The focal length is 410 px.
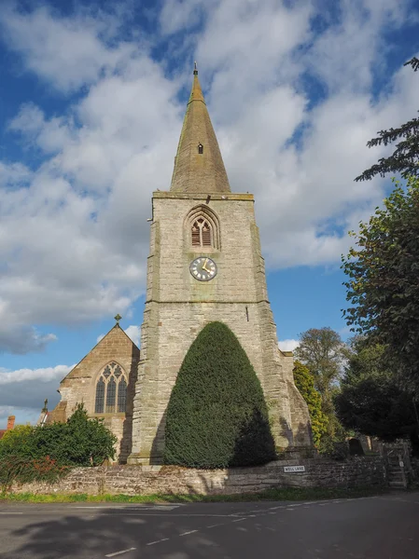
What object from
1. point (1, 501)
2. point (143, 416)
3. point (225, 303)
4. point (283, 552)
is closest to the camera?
point (283, 552)

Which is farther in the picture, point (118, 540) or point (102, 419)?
point (102, 419)

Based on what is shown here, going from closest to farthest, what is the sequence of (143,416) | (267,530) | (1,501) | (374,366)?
(267,530) → (1,501) → (143,416) → (374,366)

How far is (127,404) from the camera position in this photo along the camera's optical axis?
891 inches

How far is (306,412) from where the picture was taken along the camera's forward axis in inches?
848

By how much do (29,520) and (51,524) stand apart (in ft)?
3.66

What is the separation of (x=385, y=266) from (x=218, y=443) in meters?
8.93

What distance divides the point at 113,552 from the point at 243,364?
1152cm

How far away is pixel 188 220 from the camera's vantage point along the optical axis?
78.7ft

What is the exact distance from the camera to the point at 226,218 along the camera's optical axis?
952 inches

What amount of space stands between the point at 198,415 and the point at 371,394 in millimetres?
17745

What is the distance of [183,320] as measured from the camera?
21.0 m

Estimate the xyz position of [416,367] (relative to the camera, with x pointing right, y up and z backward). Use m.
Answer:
(5.25, -2.24, -10.42)

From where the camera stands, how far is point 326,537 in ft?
24.6

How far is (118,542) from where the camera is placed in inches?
279

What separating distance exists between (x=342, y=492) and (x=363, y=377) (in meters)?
17.3

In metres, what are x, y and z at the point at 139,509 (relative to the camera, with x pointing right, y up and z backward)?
(-2.02, -6.63, -11.84)

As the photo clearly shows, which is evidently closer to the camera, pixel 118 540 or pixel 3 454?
pixel 118 540

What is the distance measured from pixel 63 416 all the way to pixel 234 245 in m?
13.2

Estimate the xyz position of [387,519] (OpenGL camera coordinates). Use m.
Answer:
(4.12, -5.55, -9.50)

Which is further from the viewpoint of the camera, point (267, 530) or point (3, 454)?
point (3, 454)

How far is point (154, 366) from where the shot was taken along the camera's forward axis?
64.3 ft

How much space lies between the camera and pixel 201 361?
17.6 m
